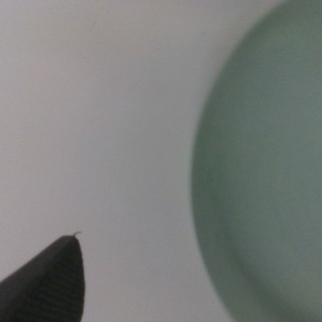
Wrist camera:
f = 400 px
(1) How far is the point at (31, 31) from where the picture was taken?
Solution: I'd say 18.4 cm.
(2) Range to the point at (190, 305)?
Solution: The camera is 18.6 cm from the point at (190, 305).
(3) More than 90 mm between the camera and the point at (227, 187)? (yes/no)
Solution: Yes.
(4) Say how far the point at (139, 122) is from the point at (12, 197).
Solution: Estimated: 6.5 cm.
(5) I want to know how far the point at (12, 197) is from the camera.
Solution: Roughly 18.4 cm from the viewpoint.
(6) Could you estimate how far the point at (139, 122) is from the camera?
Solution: Roughly 18.5 cm from the viewpoint.
